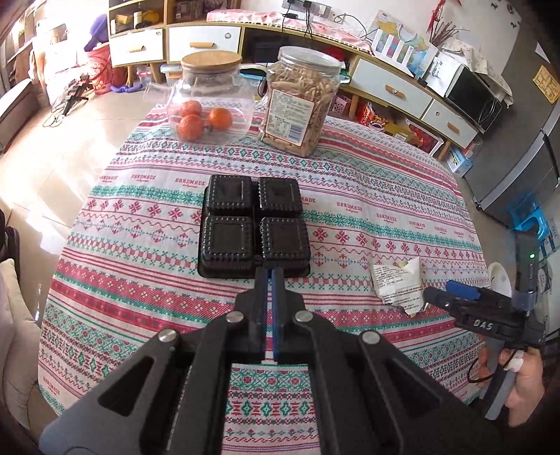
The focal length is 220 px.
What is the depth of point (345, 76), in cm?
80.9
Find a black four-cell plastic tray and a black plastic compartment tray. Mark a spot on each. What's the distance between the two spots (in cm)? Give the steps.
Black four-cell plastic tray: pixel (251, 223), depth ≈ 20.5 cm
Black plastic compartment tray: pixel (298, 266), depth ≈ 20.1 cm
Difference in the image plane ≈ 6.0 cm
Depth difference = 20.5 − 20.1 = 0.4 cm
Distance = √(difference in the image plane² + depth difference²) = √(6.0² + 0.4²) = 6.0 cm
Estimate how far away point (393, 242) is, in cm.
27.1
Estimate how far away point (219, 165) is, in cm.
28.0
